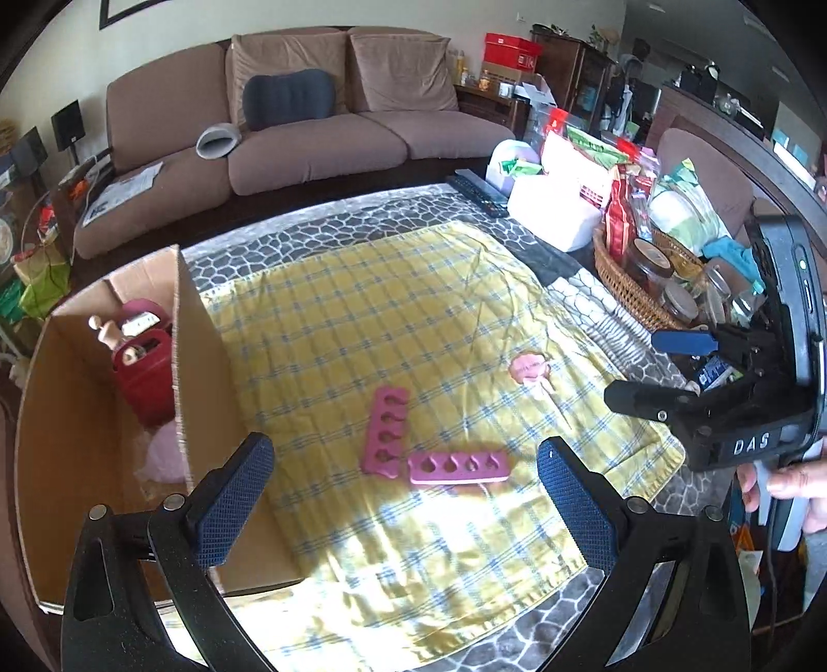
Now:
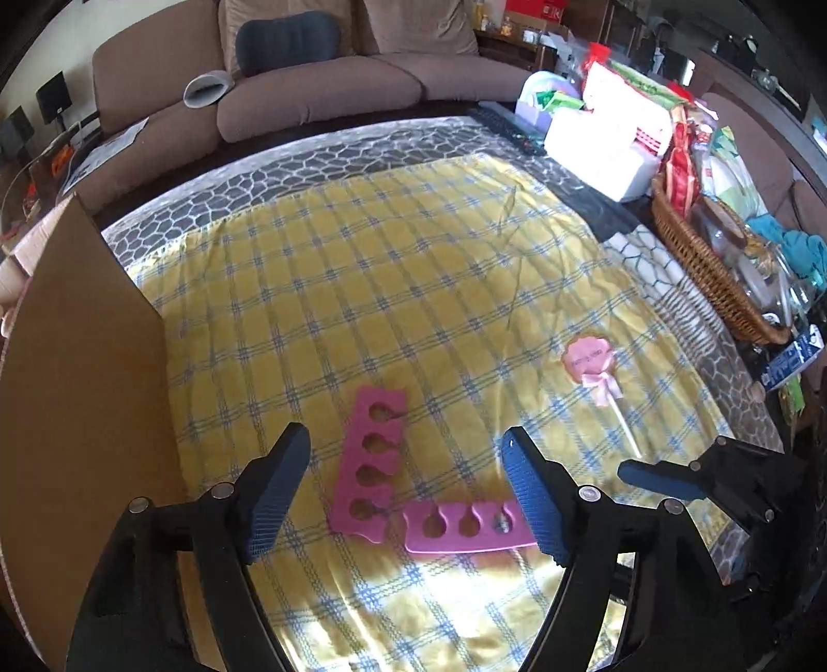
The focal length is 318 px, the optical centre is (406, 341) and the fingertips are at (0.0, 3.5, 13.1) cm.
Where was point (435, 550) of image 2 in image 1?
[429, 481]
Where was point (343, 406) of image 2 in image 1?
[367, 398]
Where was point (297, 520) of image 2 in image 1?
[341, 467]
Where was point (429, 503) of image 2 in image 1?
[424, 454]
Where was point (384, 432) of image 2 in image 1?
[394, 412]
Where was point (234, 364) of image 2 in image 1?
[289, 375]
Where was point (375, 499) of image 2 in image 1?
[391, 450]
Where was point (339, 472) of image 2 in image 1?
[367, 436]
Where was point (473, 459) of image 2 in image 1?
[450, 429]
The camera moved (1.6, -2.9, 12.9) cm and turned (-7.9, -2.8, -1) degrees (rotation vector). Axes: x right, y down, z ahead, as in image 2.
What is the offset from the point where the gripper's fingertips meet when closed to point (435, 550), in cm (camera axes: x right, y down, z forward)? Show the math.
Match in image 1: (429, 481)
Lens distortion: too large to triangulate
Depth by eye ≈ 14.8 cm
Right of the camera ≈ 1.6 cm
Down from the camera ≈ 11.6 cm
Offset = (right, down, depth) - fingertips = (1.6, 11.6, 14.8) - (0.0, 3.5, 13.1) = (1.6, 8.1, 1.7) cm
If I closed now, would that point be between the fingertips? no
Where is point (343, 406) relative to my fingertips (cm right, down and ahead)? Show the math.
Match in image 1: (367, 398)
Lens distortion: small
With the camera's turn undone = (367, 398) rotated by (7.9, 2.8, 1) degrees = (383, 353)
Disparity in y = 353 - 406 = -53 px
Pixels from centre = 353 - 341 = 12 px
Depth = (focal length · move down - pixels from centre · move ahead) / disparity = (318 · (-2.9) - 12 · 12.9) / (-53) = (-922.2 - 154.8) / (-53) = -1077 / (-53) = 20.3 cm
Right of the camera = (x - centre x) · depth / focal length = (343 - 406) · 20.3 / 318 = -4.0 cm
Down from the camera = (y - centre y) · depth / focal length = (406 - 341) · 20.3 / 318 = 4.1 cm
Offset = (right, down, depth) - fingertips = (-4.0, 4.1, 20.3) - (0.0, 3.5, 13.1) = (-4.0, 0.6, 7.2) cm
If I closed now, would that point be between the fingertips? no
